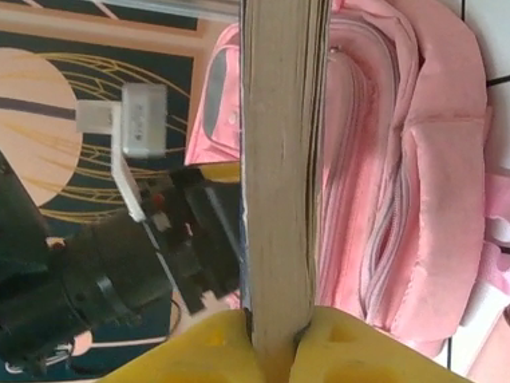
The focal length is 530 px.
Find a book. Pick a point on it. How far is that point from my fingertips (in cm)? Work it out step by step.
Where the fingertips would meet: pixel (277, 342), depth ≈ 9.3 cm
Book: pixel (287, 62), depth ≈ 7.1 cm
Forward = object depth − fingertip depth = 7.1 − 9.3 = -2.2 cm
Right of the fingertips ≈ 0.1 cm
Down from the fingertips ≈ -4.6 cm
Straight-line distance = √(forward² + right² + down²) = √((-2.2)² + 0.1² + (-4.6)²) = 5.1 cm
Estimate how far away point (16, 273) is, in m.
0.282
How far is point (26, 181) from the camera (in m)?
0.798
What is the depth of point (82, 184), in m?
0.819
